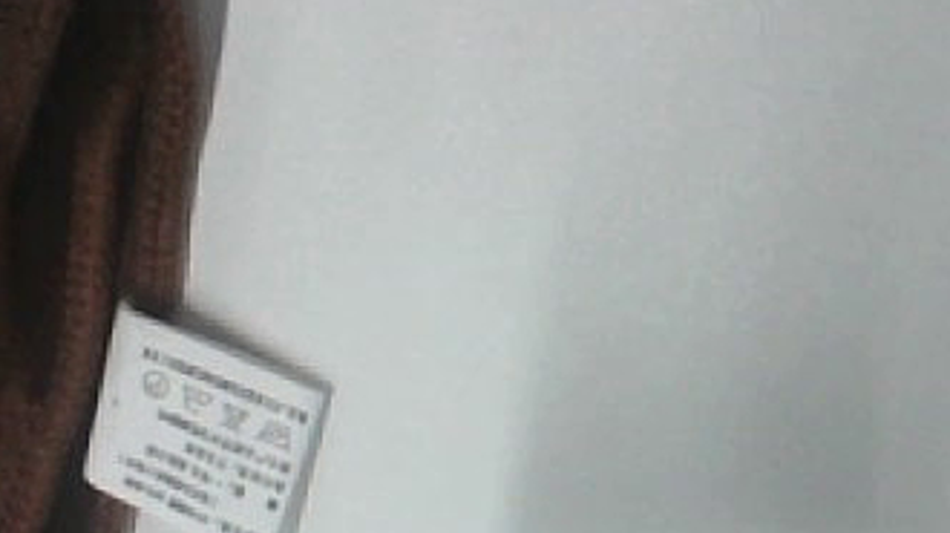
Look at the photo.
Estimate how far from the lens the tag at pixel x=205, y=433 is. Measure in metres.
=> 0.187 m
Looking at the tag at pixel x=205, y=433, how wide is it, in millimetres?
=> 30 mm
